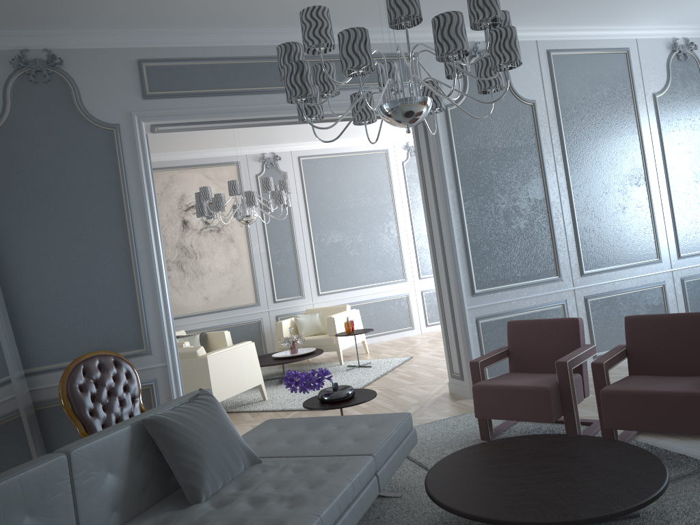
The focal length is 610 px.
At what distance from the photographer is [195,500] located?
82.9 inches

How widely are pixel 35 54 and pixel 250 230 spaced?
4.17 m

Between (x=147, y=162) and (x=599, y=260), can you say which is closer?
(x=147, y=162)

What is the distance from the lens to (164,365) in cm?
376

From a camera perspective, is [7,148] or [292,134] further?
[292,134]

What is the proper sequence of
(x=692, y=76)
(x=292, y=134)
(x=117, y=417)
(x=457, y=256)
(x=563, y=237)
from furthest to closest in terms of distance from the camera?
(x=292, y=134) → (x=692, y=76) → (x=563, y=237) → (x=457, y=256) → (x=117, y=417)

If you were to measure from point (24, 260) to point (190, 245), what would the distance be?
386cm

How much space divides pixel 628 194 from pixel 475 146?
4.85 ft

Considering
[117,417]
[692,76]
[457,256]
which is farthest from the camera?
[692,76]

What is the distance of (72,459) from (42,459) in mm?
94

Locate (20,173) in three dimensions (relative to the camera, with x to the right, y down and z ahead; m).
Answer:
(-1.94, -0.46, 3.57)

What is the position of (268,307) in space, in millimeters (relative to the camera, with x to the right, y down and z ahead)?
(-1025, 709, 7672)

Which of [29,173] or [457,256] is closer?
[29,173]

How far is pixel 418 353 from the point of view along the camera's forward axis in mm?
6804

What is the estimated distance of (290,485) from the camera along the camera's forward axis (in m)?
2.17

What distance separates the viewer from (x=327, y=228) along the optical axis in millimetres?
7997

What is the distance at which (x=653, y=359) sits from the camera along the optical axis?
3.13 m

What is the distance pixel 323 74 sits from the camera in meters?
2.80

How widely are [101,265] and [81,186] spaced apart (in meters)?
0.49

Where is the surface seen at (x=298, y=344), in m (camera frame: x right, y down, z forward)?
(-0.59, 1.06, 6.90)

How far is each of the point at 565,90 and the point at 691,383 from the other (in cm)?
288

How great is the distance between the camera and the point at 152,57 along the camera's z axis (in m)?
3.86

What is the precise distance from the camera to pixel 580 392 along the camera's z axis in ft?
11.0
